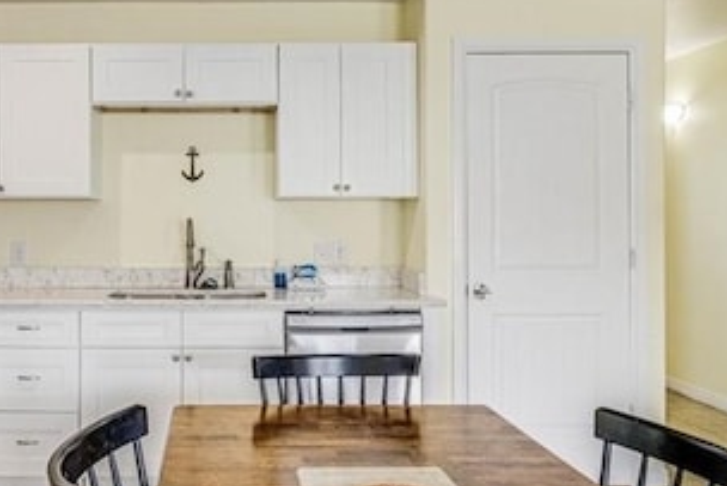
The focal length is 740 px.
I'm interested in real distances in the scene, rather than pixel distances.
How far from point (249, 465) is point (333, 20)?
2.99 meters

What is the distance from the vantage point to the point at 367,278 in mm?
4101

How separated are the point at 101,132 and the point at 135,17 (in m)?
0.65

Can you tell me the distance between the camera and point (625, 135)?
155 inches

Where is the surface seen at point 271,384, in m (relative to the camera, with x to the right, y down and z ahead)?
(-0.41, 0.61, 3.21)

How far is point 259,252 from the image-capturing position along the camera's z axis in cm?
401

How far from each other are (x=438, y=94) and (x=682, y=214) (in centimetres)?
295

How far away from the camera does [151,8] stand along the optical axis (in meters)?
3.86

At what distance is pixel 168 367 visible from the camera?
3.34m

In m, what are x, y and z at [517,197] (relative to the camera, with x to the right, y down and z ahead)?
(0.72, -0.23, 3.86)

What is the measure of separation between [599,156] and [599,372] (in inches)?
41.5

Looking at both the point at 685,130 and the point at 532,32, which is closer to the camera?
the point at 532,32

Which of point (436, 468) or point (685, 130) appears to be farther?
point (685, 130)

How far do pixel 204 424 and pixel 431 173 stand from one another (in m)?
2.14

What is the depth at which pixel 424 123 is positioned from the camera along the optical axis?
12.4 feet

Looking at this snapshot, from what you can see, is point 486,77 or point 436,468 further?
point 486,77

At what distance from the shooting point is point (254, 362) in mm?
2303

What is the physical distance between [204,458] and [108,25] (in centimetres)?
294

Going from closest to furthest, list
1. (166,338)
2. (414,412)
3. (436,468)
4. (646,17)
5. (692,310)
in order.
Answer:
(436,468), (414,412), (166,338), (646,17), (692,310)

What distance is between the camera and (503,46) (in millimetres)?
3806

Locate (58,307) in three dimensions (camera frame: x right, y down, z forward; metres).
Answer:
(-1.41, 0.30, 3.23)

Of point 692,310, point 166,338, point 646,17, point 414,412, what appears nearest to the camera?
point 414,412

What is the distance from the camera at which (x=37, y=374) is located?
10.6 ft
